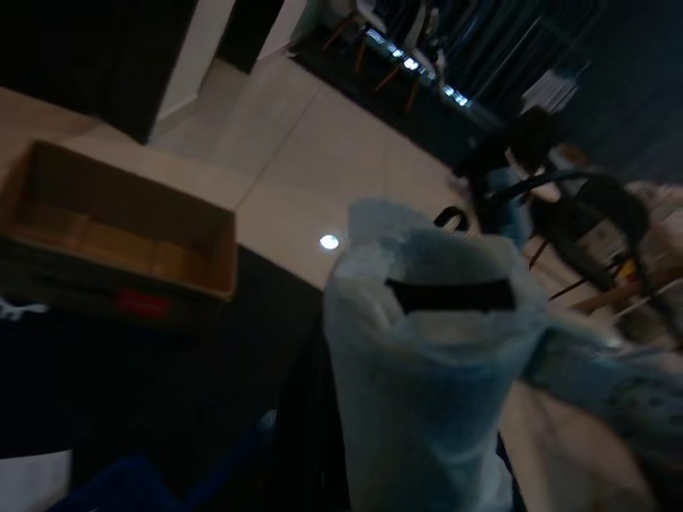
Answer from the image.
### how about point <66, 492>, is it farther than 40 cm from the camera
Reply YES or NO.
YES

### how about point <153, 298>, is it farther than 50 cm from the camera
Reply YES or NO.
YES

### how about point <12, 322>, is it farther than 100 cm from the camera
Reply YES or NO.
NO

